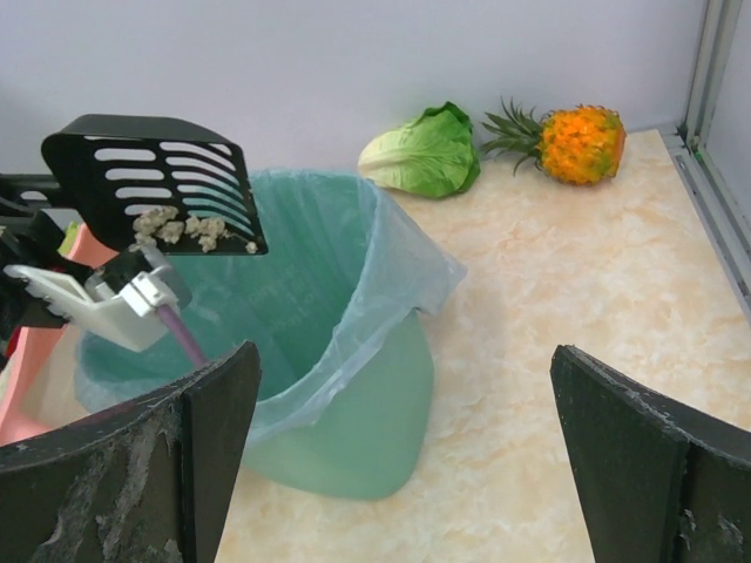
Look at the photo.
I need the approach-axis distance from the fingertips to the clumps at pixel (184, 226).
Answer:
About 15.9 cm.
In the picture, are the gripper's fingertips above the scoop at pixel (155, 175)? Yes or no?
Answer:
No.
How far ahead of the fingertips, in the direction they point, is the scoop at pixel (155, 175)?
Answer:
About 17.3 cm.
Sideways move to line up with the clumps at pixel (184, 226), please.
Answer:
14.6 cm left.
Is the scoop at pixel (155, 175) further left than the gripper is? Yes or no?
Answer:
Yes.
